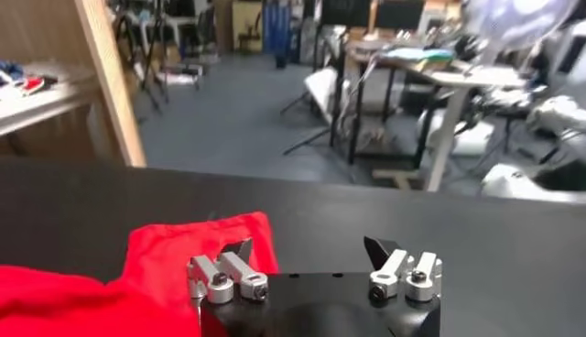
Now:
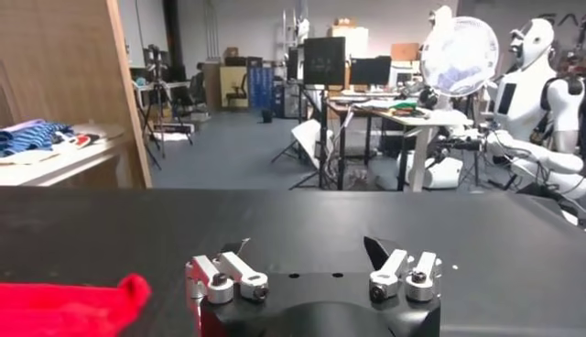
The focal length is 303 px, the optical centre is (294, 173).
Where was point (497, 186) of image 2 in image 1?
[530, 157]
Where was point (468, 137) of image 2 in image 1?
[514, 104]
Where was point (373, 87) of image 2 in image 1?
[400, 32]
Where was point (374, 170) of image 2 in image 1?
[393, 129]
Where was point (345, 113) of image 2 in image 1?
[366, 63]
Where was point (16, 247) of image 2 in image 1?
out of view
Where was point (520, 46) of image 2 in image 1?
out of view
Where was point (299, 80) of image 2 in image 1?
[316, 20]
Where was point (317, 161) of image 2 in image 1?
[329, 117]
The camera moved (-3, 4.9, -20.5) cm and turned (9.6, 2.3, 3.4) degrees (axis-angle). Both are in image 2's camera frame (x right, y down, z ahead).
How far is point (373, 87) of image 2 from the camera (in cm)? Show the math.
In image 1: (400, 32)
Lens distortion: small
With the camera's turn undone = (400, 32) rotated by (-9.6, -2.3, -3.4) degrees = (374, 86)
Shift in x = 374 - 373 = 1 px, too small to triangulate
Depth: about 392.4 cm
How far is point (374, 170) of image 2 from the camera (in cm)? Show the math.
In image 1: (393, 129)
Lens distortion: small
With the camera's turn undone = (393, 129) rotated by (-9.6, -2.3, -3.4) degrees = (377, 175)
Shift in y = 175 - 170 = 5 px, too small to triangulate
Depth: about 319.9 cm
